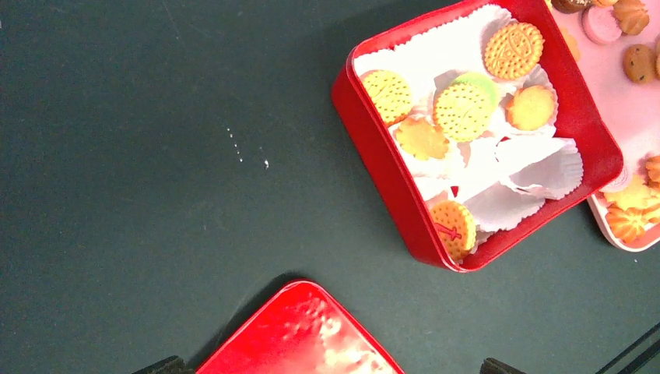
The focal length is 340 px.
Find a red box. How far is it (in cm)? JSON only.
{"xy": [581, 126], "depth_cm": 29.2}
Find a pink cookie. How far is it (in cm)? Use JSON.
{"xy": [603, 31], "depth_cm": 34.5}
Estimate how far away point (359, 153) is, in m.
0.285
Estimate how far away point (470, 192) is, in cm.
29.2
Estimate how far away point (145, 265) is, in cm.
24.9
